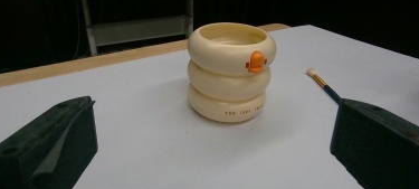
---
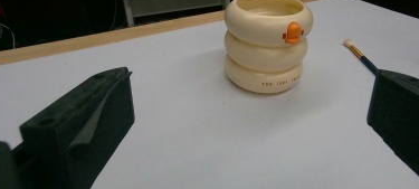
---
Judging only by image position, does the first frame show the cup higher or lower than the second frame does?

Lower

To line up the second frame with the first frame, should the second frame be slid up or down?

Down

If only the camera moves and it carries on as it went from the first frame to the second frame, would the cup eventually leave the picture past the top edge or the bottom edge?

The top edge

